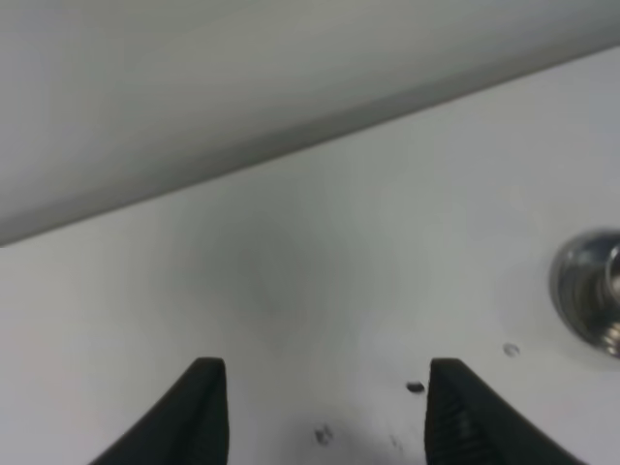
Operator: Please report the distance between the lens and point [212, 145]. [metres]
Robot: Maybe 0.53 m.
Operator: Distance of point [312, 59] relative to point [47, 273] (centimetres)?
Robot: Roughly 27 cm.
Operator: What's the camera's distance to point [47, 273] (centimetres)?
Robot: Estimated at 47 cm.
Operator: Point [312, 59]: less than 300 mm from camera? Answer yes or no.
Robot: no
